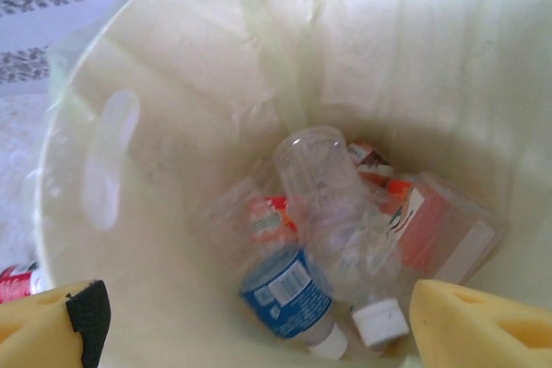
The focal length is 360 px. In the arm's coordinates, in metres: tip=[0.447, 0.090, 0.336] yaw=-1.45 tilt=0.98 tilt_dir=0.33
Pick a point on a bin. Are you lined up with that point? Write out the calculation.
Bin: pixel (409, 42)
Going straight down, the gripper lands at: (341, 337)
Gap right in the picture ≈ 0.077 m
Gap up in the picture ≈ 0.182 m
Picture right, in the arm's axes = (cos(yaw), sin(yaw)) = (cos(-1.45), sin(-1.45)) = (0.121, -0.993)
Picture up, in the arm's axes = (-sin(yaw), cos(yaw)) = (0.993, 0.121)
Move = gap right × picture right + gap up × picture up = 0.077 × (0.121, -0.993) + 0.182 × (0.993, 0.121) = (0.190, -0.054) m
Target = tip + move = (0.447, 0.090) + (0.190, -0.054) = (0.637, 0.036) m
Length of the move = √(0.190² + (-0.054)²) = 0.198 m
Lined up (within 0.02 m)? 0.198 ≥ 0.02, so no
